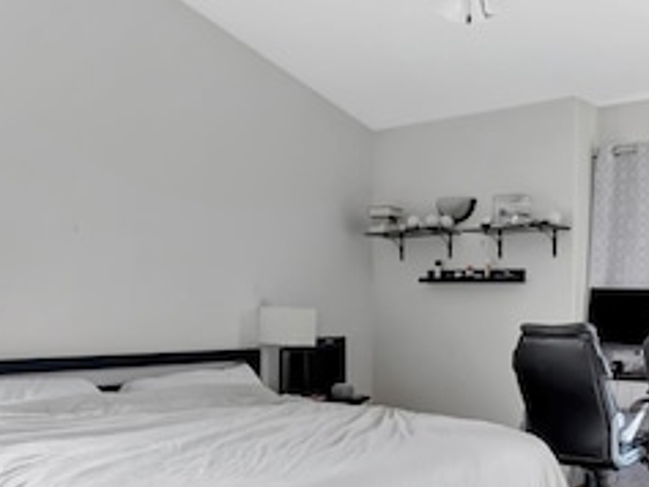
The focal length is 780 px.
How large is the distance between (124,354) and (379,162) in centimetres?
242

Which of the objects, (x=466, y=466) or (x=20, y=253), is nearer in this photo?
(x=466, y=466)

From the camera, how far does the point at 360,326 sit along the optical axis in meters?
5.68

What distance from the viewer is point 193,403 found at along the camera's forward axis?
158 inches

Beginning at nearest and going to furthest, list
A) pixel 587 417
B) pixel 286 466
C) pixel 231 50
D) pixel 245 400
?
pixel 286 466, pixel 587 417, pixel 245 400, pixel 231 50

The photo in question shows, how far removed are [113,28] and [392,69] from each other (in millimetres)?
1633

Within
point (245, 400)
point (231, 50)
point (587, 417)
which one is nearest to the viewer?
point (587, 417)

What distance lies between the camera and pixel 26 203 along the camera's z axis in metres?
4.11

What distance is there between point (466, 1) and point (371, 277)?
3.46 meters

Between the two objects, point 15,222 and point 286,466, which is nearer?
point 286,466

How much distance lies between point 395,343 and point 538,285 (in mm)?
1207

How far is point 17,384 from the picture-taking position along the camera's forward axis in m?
3.74

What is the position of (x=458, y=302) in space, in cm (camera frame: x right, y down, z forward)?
(93, 41, 522)

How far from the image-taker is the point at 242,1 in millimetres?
4697

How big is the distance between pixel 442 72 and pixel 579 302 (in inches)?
65.4

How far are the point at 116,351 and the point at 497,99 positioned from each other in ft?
9.12

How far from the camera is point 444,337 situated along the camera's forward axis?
5278mm

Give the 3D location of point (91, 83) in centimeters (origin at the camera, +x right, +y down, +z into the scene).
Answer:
(-119, -82, 440)

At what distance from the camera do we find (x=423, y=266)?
5495 mm

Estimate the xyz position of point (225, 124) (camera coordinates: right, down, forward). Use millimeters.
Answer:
(-569, -705, 4989)

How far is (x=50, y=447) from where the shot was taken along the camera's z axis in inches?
118

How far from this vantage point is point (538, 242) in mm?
4878

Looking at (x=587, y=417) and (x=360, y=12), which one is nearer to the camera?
(x=587, y=417)
